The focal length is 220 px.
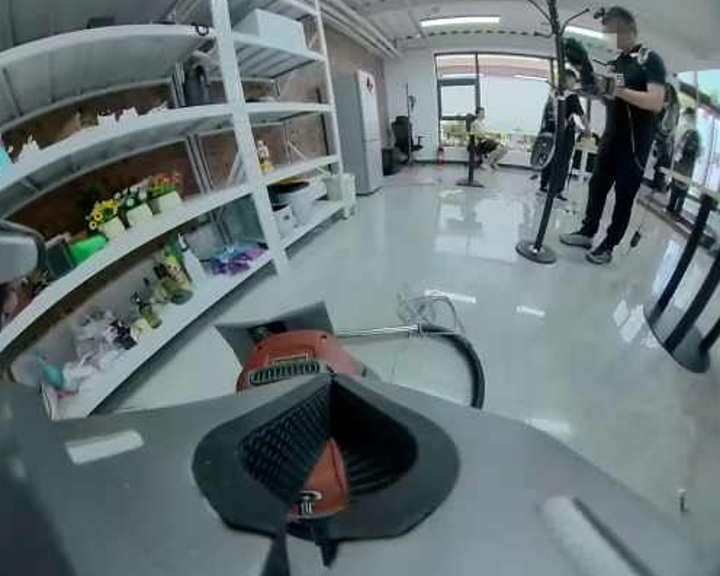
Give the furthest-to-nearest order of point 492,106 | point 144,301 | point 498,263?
point 492,106 > point 498,263 > point 144,301

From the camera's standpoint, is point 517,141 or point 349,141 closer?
point 349,141

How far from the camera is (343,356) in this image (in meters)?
0.35

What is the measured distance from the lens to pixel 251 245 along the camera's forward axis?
3.883ft

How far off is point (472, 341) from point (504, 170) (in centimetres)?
463.2

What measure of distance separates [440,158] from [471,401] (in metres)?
5.07

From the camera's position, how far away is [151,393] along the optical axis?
2.193ft

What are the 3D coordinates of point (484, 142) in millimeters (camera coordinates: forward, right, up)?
(3345, 2340, 2602)

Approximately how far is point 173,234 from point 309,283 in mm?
1034

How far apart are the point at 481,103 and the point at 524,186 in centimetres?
230.8

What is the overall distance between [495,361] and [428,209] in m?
1.69

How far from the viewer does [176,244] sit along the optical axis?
109.0 centimetres

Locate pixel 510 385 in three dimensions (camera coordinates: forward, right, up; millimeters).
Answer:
(668, 522, -336)

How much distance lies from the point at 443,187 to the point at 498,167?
2.52 meters

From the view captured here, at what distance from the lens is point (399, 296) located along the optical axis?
108.4 cm

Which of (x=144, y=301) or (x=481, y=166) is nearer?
(x=144, y=301)

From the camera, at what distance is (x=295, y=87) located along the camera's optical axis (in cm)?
176.0

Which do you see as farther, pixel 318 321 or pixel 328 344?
pixel 318 321

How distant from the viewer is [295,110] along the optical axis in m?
1.15

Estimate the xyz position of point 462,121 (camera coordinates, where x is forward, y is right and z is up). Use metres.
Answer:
(3.849, 2.292, 3.525)

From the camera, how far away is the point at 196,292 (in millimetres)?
961

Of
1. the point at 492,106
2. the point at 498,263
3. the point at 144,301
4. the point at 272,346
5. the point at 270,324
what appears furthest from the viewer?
the point at 492,106

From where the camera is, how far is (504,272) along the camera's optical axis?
3.833ft
